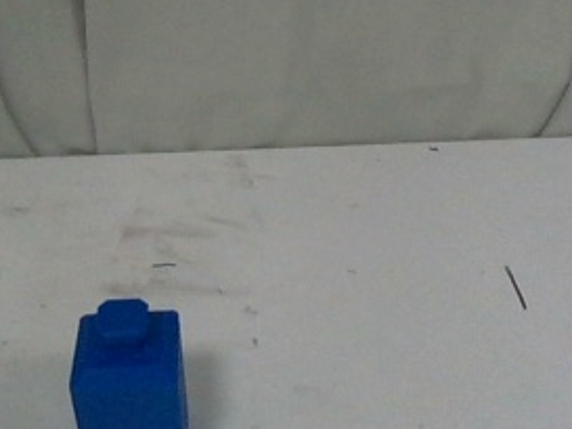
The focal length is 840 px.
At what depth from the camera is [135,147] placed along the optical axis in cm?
60.8

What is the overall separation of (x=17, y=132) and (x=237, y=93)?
0.161 meters

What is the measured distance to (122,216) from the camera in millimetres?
555

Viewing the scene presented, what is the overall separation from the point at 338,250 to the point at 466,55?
17.0cm

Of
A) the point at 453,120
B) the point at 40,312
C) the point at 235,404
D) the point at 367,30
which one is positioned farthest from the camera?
the point at 453,120

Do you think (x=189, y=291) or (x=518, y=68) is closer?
(x=189, y=291)

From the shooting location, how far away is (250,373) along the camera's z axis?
0.448 metres

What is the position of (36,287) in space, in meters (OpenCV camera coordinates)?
(-0.150, 0.044, 0.496)

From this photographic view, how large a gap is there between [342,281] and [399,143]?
0.537 ft

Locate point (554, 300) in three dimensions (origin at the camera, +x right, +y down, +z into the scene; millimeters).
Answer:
(154, 49, 504)

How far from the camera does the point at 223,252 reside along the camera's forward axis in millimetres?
528

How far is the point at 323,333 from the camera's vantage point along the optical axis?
0.473 m

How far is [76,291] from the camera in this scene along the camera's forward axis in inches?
19.52

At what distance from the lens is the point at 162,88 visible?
0.569 m

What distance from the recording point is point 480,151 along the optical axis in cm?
63.2

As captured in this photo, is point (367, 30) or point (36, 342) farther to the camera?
point (367, 30)

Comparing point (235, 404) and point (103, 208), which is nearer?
point (235, 404)

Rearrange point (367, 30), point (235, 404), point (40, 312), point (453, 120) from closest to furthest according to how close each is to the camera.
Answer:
point (235, 404) → point (40, 312) → point (367, 30) → point (453, 120)

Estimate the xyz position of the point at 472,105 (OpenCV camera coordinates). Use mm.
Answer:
(135, -80, 615)

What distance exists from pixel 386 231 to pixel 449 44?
0.138 m

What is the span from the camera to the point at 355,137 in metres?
0.623

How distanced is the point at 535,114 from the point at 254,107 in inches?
8.23

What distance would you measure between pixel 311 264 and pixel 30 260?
17.5 centimetres
